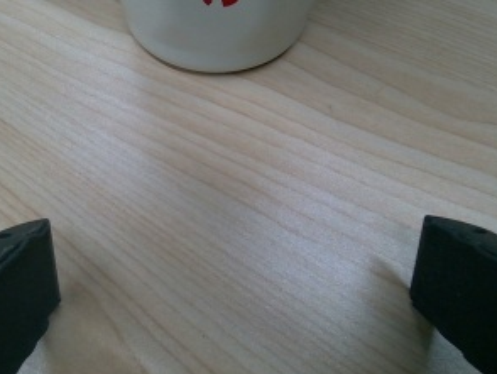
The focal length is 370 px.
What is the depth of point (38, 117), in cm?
12.4
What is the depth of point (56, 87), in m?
0.131
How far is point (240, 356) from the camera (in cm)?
9.1
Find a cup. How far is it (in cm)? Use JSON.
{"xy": [212, 36], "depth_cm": 11.9}
